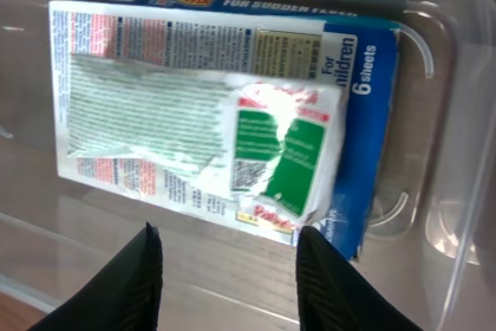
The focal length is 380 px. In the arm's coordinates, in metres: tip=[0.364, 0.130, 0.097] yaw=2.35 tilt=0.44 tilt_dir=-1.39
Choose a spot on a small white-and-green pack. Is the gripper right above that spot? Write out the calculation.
Small white-and-green pack: at (286, 161)
Going straight down, the gripper lands at: (278, 188)
Error right in the image ≈ 0.003 m
Error up in the image ≈ 0.011 m
Image right, in the arm's axes = (cos(yaw), sin(yaw)) = (cos(2.35), sin(2.35)) = (-0.703, 0.711)
Image up, in the arm's axes = (-sin(yaw), cos(yaw)) = (-0.711, -0.703)
Move = error right × image right + error up × image up = 0.003 × (-0.703, 0.711) + 0.011 × (-0.711, -0.703) = (-0.010, -0.006) m
Goal = tip + move = (0.364, 0.130) + (-0.010, -0.006) = (0.354, 0.124) m
Distance to move = √((-0.010)² + (-0.006)²) = 0.012 m
Lined up (within 0.02 m)? 0.012 < 0.02, so yes
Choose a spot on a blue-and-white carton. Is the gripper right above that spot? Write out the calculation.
Blue-and-white carton: at (197, 43)
Going straight down, the gripper lands at: (278, 188)
Error right in the image ≈ -0.043 m
Error up in the image ≈ 0.053 m
Image right, in the arm's axes = (cos(yaw), sin(yaw)) = (cos(2.35), sin(2.35)) = (-0.703, 0.711)
Image up, in the arm's axes = (-sin(yaw), cos(yaw)) = (-0.711, -0.703)
Move = error right × image right + error up × image up = -0.043 × (-0.703, 0.711) + 0.053 × (-0.711, -0.703) = (-0.007, -0.068) m
Goal = tip + move = (0.364, 0.130) + (-0.007, -0.068) = (0.357, 0.062) m
Distance to move = √((-0.007)² + (-0.068)²) = 0.068 m
Lined up (within 0.02 m)? 0.068 ≥ 0.02, so no
